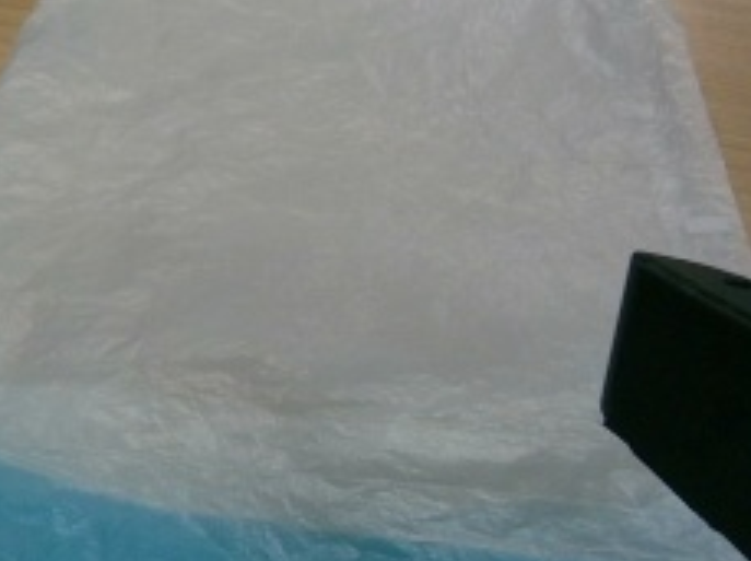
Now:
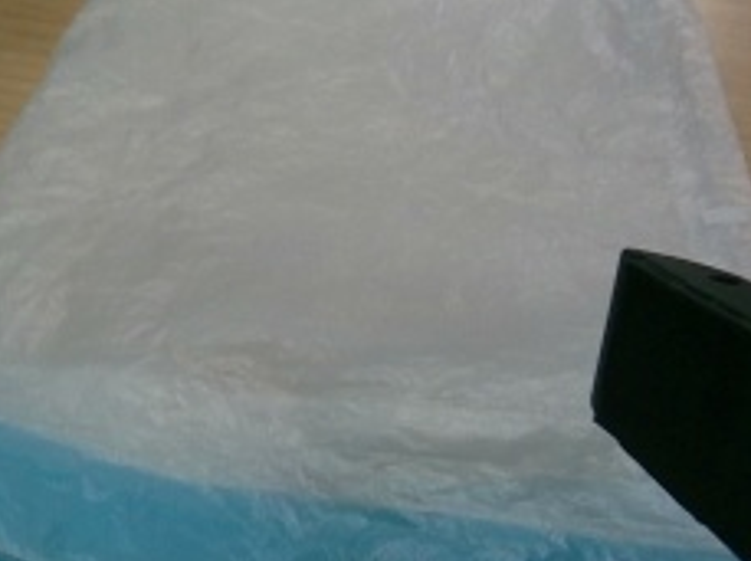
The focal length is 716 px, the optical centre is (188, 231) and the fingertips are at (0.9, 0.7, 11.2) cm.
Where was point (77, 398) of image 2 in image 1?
[45, 420]
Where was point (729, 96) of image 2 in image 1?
[708, 103]
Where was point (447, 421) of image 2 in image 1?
[440, 444]
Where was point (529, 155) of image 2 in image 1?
[512, 159]
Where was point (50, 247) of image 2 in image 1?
[14, 252]
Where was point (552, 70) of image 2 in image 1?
[532, 71]
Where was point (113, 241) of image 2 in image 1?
[81, 245]
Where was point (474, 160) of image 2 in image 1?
[456, 163]
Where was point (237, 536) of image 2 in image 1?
out of view
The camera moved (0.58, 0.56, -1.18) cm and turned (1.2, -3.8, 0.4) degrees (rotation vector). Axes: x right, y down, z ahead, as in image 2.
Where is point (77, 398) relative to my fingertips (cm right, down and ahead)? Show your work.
In image 1: (45, 420)
Lens distortion: small
Corrected for the turn = (45, 420) rotated by (-1.2, 3.8, -0.4) degrees = (94, 435)
Parallax in y = 435 - 398 = 37 px
Pixels from centre = 435 - 231 = 204 px
Depth = (focal length × move down - pixels from centre × move ahead) / parallax = (716 × 0.56 - 204 × (-1.18)) / 37 = (400.96 - (-240.72)) / 37 = 641.68 / 37 = 17.3 cm
Right of the camera = (x - centre x) × depth / focal length = (77 - 188) × 17.3 / 716 = -2.7 cm
Down from the camera = (y - centre y) × depth / focal length = (398 - 231) × 17.3 / 716 = 4.0 cm
From the fingertips = (right, down, depth) - fingertips = (-2.7, 4.0, 17.3) - (0.9, 0.7, 11.2) = (-3.6, 3.3, 6.1) cm
Between the fingers? no
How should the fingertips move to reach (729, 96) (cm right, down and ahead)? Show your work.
In image 1: (708, 103)
Lens distortion: small
Corrected for the turn = (708, 103) rotated by (-1.2, 3.8, -0.4) degrees = (781, 108)
Parallax in x = 781 - 729 = 52 px
Pixels from centre = 781 - 188 = 593 px
Depth = (focal length × move right - pixels from centre × move ahead) / parallax = (716 × 0.58 - 593 × (-1.18)) / 52 = (415.28 - (-699.74)) / 52 = 1115.02 / 52 = 21.4 cm
Right of the camera ≈ 16.4 cm
Down from the camera ≈ -4.1 cm
From the fingertips = (right, down, depth) - fingertips = (16.4, -4.1, 21.4) - (0.9, 0.7, 11.2) = (15.5, -4.8, 10.2) cm
Between the fingers? no
